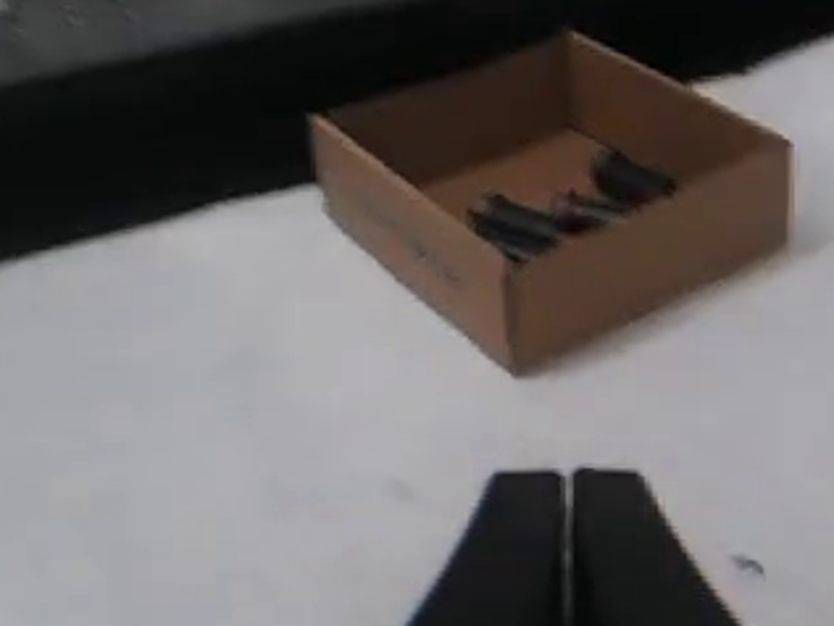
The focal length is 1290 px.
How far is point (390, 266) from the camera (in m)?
0.54
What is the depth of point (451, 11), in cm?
67.4
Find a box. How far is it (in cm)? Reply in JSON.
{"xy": [656, 253], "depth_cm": 50.9}
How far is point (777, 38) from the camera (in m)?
0.79
